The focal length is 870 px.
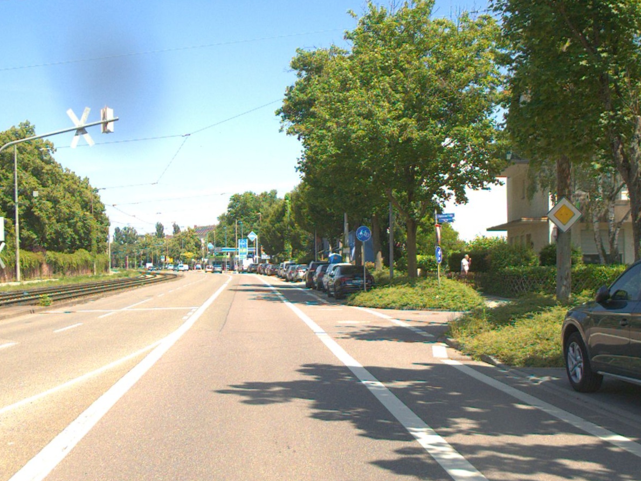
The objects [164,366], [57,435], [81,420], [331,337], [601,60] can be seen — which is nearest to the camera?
[57,435]

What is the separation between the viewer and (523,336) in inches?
594

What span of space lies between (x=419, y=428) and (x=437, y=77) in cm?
2837

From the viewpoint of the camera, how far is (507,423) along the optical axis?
874 cm

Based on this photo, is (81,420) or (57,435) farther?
(81,420)

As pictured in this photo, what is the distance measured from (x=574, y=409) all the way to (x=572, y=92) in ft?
35.9

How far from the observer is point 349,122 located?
33762 millimetres

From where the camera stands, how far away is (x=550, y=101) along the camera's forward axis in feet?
60.1

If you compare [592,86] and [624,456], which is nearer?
[624,456]

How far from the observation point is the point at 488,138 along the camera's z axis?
34.2 meters

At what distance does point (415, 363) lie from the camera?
46.9 feet

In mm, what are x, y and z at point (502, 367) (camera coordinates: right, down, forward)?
(2907, 1938, 14071)

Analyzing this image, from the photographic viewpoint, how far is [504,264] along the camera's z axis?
36.2 metres

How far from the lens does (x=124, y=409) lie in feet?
29.8

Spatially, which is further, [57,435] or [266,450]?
[57,435]

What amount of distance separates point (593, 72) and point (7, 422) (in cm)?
1246

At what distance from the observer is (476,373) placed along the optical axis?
13.1 metres

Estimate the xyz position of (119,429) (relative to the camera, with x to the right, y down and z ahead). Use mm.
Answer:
(-1878, 1681, 8013)

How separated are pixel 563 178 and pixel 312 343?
19078 millimetres

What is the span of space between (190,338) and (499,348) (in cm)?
652

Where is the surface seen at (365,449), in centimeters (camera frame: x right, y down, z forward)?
(37, 166, 726)

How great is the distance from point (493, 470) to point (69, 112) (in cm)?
2378

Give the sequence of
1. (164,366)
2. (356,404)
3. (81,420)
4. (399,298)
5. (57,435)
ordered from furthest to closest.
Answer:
1. (399,298)
2. (164,366)
3. (356,404)
4. (81,420)
5. (57,435)
